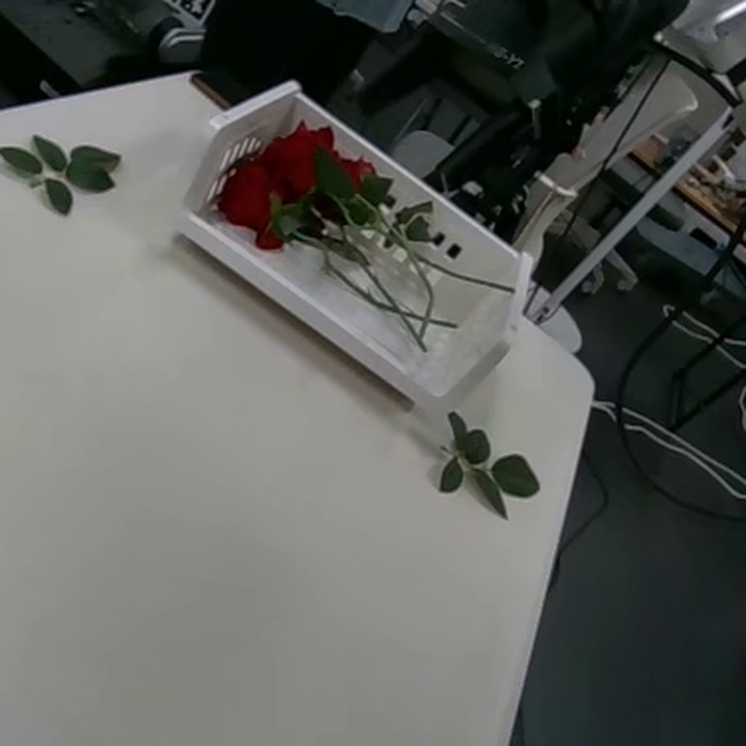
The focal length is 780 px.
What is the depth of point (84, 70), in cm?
229.4
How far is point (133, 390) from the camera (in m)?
0.636
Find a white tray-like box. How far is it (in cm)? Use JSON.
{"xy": [485, 325], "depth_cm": 84.2}
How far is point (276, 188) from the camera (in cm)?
86.5
